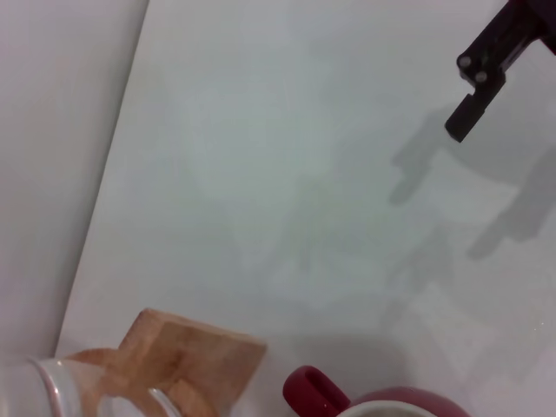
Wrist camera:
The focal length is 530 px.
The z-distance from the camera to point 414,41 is 0.38m.
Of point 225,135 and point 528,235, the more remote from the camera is point 225,135.
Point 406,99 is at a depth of 0.37m.
